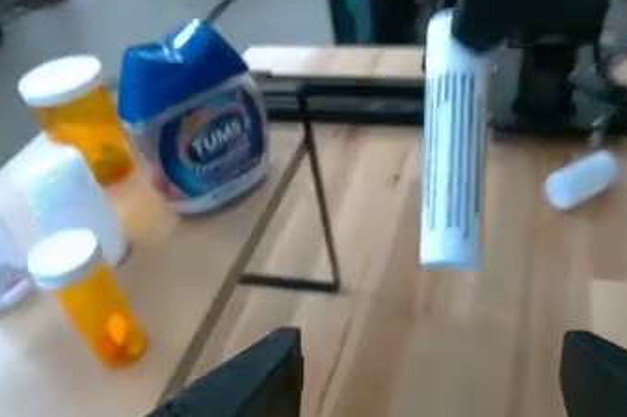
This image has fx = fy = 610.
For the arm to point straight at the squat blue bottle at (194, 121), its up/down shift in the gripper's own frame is 0.6 inches up.
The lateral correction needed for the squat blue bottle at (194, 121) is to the left.
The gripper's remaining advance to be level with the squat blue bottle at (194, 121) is 8.1 inches.
